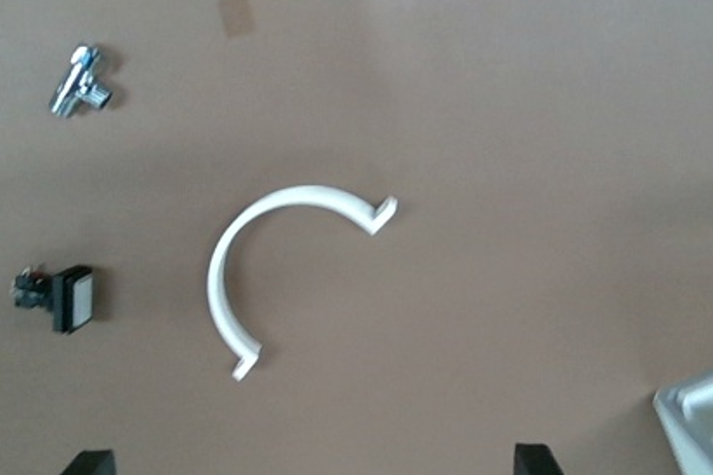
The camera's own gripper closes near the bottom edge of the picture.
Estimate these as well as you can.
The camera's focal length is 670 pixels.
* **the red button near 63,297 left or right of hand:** Left.
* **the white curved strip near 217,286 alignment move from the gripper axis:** Left: 10.9 centimeters; down: 3.8 centimeters.
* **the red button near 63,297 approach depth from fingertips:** 37.9 centimeters.
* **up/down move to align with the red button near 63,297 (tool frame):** Down: 4.5 centimeters.
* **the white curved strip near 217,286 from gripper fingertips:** 40.7 centimeters.
